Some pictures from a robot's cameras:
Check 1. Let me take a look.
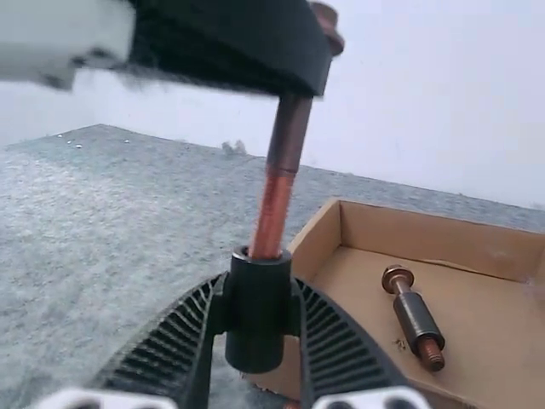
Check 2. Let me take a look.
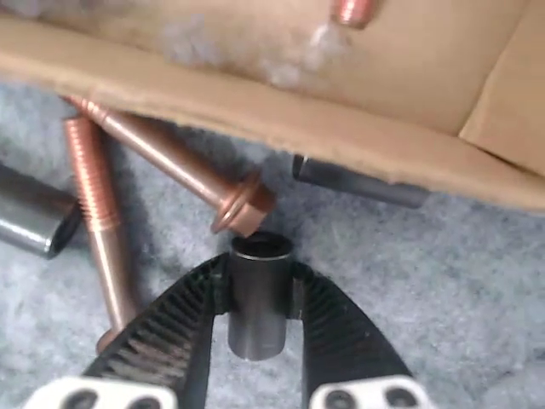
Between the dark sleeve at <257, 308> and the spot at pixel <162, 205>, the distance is 3.9 centimetres.
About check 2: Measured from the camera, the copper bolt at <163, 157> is 9.2 centimetres away.
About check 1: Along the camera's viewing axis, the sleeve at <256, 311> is 11.3 centimetres out.
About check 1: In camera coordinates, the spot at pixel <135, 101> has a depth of 59.2 centimetres.
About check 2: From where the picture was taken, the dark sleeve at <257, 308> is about 10.8 centimetres away.
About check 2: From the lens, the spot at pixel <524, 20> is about 9.0 centimetres away.
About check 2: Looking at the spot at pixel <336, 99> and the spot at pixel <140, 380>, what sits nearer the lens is the spot at pixel <140, 380>.
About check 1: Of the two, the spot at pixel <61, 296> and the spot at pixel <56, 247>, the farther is the spot at pixel <56, 247>.
